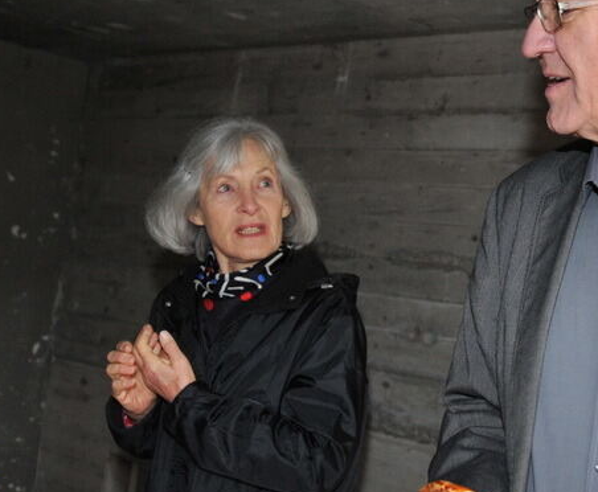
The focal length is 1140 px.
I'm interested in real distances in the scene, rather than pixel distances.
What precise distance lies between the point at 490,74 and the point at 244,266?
1.44 m

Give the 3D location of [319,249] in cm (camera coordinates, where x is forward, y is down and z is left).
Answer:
(420, 1, -8)

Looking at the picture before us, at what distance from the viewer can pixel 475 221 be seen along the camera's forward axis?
3.69m

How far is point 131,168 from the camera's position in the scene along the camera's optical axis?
199 inches

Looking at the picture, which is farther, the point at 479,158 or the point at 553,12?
the point at 479,158

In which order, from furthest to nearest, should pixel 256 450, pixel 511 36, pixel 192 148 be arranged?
pixel 511 36, pixel 192 148, pixel 256 450

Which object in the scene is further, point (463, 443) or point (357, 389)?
point (357, 389)

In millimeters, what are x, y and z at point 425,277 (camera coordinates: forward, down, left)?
(3784, 104, -419)

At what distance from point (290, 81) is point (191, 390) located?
2.30 m

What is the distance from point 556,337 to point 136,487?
3591 mm

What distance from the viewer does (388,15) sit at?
3667mm

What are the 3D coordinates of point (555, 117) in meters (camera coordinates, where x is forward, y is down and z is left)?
(1.53, -0.17, -0.34)

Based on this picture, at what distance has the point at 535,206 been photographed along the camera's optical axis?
1.66 metres

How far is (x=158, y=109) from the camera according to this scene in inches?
195

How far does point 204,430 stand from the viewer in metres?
2.20

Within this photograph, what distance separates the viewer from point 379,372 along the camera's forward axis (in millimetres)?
3872

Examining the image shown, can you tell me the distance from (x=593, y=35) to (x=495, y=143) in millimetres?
2167

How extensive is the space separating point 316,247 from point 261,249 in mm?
1663

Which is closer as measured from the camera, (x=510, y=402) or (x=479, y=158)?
(x=510, y=402)

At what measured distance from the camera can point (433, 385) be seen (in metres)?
3.70

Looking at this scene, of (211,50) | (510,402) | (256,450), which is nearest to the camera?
(510,402)

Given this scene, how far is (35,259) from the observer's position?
17.0 ft

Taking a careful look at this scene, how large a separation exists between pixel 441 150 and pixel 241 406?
1.79m
